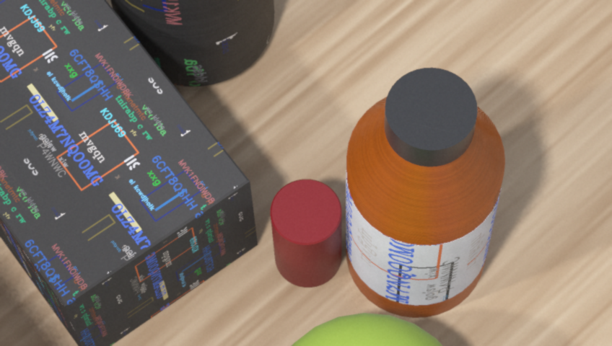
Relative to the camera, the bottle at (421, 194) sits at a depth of 563 mm.
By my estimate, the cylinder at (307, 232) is 619 mm from the camera.
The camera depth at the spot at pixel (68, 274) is 595 mm.
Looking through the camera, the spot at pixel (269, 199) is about 675 mm away.
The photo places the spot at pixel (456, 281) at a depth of 626 mm.
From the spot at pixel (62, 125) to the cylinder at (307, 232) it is 98 mm.
